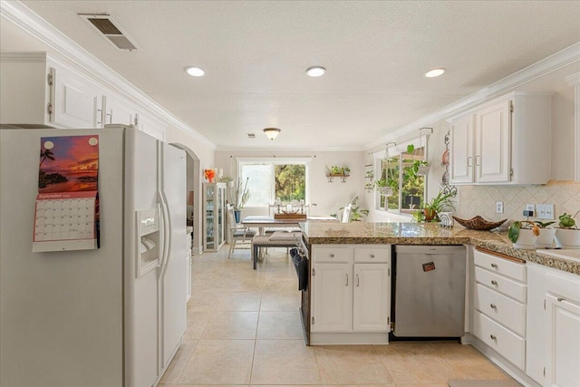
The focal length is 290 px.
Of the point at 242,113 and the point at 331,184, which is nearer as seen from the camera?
the point at 242,113

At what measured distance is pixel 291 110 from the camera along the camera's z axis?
382 centimetres

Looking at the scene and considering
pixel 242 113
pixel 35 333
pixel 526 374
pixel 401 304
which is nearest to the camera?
pixel 35 333

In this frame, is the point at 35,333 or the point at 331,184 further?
the point at 331,184

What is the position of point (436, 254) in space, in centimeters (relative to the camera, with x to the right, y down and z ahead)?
(126, 52, 249)

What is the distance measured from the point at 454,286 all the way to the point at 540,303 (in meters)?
0.69

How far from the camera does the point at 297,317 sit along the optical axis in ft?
9.98

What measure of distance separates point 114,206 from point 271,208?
5.59m

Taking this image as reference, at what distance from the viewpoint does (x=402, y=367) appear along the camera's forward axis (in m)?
2.21

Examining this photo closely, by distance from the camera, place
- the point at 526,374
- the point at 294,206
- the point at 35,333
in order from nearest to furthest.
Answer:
the point at 35,333 < the point at 526,374 < the point at 294,206

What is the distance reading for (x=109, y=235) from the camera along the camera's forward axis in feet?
5.26

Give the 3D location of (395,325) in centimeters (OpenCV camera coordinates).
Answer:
(91, 115, 250)

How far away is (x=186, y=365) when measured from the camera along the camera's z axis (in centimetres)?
222

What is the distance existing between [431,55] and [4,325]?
10.9ft

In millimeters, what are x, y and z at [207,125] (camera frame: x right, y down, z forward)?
(-1371, -1124, 4773)

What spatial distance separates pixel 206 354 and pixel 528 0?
325 cm

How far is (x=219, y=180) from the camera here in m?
6.89

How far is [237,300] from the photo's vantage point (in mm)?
3514

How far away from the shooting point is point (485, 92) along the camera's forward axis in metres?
3.05

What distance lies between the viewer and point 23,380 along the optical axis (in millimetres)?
1601

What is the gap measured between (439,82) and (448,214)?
1.42 meters

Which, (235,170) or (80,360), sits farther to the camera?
(235,170)

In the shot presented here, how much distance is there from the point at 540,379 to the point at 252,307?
2496 millimetres
